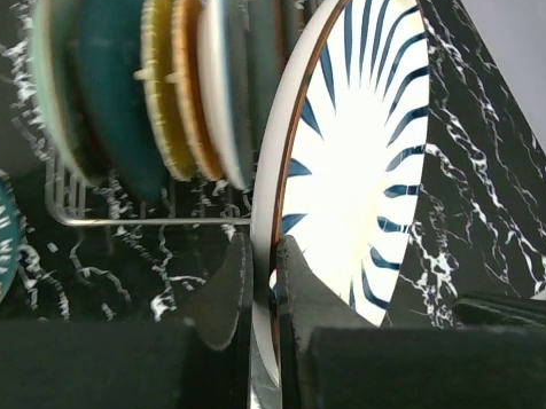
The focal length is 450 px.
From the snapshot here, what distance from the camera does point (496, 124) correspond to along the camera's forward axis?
2.067 feet

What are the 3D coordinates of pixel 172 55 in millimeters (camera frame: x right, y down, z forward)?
(-80, -119, 353)

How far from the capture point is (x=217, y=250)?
19.41 inches

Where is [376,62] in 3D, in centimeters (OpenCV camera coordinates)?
(4.9, -6.7, 20.9)

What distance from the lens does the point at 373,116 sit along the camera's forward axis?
227 millimetres

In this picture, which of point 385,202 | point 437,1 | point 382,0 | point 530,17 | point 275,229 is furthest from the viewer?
point 437,1

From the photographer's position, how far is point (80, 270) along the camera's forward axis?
45.3 centimetres

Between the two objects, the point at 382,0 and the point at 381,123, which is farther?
the point at 381,123

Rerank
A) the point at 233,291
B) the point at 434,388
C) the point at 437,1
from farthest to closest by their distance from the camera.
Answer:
the point at 437,1 > the point at 233,291 > the point at 434,388

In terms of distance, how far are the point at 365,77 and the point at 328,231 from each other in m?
0.076

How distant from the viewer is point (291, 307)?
0.282 ft

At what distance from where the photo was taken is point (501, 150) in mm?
622

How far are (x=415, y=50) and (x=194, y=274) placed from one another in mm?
334

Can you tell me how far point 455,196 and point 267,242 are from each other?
515mm

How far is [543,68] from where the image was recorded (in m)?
0.615

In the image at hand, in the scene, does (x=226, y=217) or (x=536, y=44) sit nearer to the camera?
(x=226, y=217)

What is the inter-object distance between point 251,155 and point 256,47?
89mm

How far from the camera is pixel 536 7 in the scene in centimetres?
59.2

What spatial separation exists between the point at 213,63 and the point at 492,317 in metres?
0.243

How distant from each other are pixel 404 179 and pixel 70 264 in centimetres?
34.6

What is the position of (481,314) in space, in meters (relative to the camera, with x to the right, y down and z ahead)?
(0.111, 0.059, 0.238)

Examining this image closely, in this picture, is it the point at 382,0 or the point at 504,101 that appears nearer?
the point at 382,0

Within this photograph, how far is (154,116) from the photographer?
342mm
